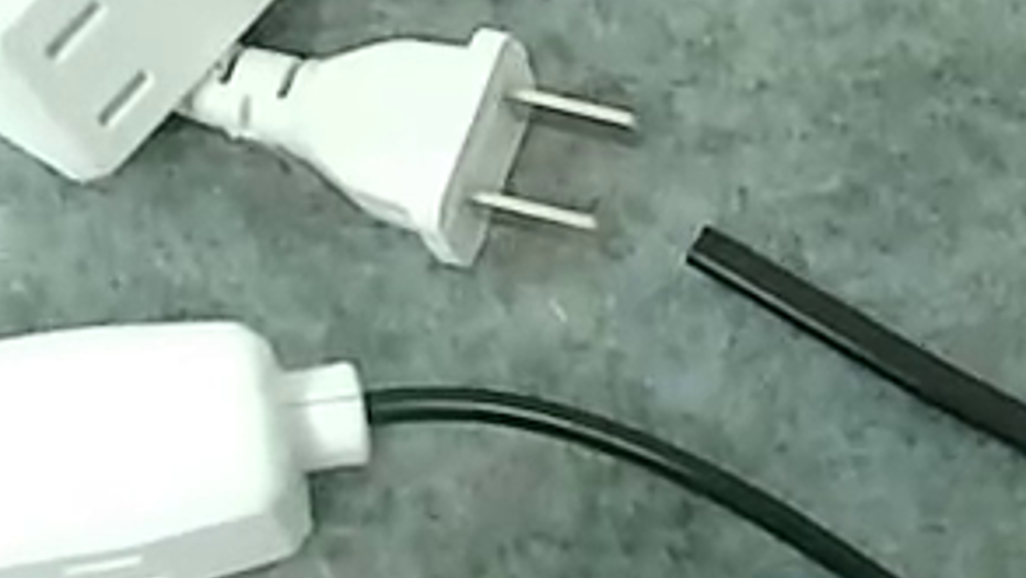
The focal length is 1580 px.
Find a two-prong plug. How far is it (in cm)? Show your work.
Pixel: (414, 124)
Edge pixels: (364, 208), (455, 47)
Size in the image = √((455 − 364)² + (208 − 47)²) = 185 px
Actual size ≈ 2.0 cm
Distance from the camera = focal length × actual size ÷ size in the image = 1580 × 2.0 ÷ 185 = 17.1 cm
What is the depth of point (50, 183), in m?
0.180
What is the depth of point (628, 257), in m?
0.182
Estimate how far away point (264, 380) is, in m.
0.150
